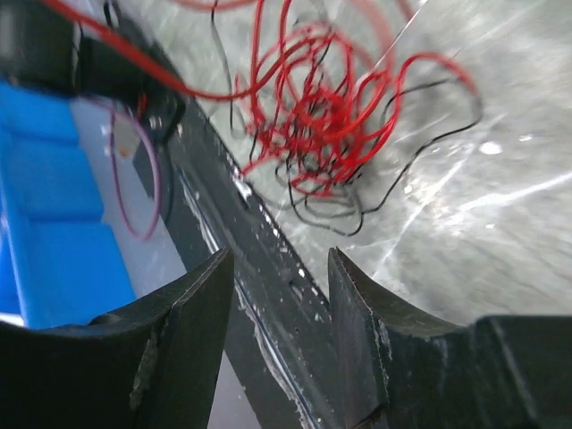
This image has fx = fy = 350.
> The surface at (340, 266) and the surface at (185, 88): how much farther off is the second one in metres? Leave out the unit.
0.234
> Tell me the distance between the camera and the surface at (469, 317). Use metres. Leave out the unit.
0.177
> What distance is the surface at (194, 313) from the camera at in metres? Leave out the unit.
0.091
